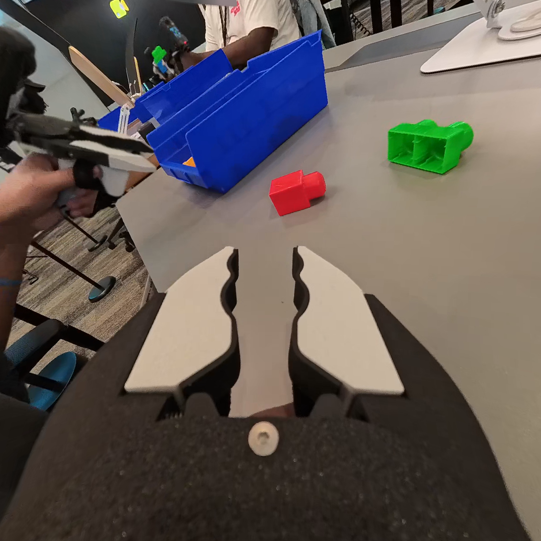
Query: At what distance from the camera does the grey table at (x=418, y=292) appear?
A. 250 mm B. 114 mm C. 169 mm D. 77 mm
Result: C
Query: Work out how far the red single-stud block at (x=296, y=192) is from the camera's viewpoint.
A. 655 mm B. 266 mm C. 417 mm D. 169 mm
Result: B
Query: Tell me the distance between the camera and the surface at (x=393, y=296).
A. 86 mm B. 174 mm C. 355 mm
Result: B
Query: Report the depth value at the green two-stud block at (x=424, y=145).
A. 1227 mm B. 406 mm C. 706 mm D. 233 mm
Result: D
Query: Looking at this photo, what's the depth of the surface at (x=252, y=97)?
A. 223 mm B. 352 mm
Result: B
